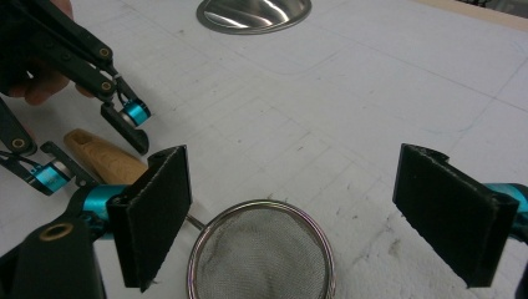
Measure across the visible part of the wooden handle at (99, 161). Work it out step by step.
True span ≈ 2.1 cm
Endpoints: (93, 171), (111, 144)
Span in the image = √((111 − 93)² + (171 − 144)²) = 32 px
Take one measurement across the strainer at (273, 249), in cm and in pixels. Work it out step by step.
True span ≈ 7.2 cm
Endpoints: (193, 249), (330, 249)
Span in the image = 330 − 193 = 137 px
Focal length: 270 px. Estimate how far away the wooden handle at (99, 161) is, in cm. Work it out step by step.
Distance from the camera = focal length × true span ÷ span in the image = 270 × 2.1 ÷ 32 = 17.7 cm
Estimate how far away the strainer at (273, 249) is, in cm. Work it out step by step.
Distance from the camera = focal length × true span ÷ span in the image = 270 × 7.2 ÷ 137 = 14.2 cm
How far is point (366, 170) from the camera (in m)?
0.176
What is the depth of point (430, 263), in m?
0.137
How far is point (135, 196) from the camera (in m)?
0.067
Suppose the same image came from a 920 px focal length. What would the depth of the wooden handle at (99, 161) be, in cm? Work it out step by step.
Distance from the camera = focal length × true span ÷ span in the image = 920 × 2.1 ÷ 32 = 60.4 cm
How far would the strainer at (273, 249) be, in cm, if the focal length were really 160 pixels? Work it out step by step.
Distance from the camera = focal length × true span ÷ span in the image = 160 × 7.2 ÷ 137 = 8.4 cm
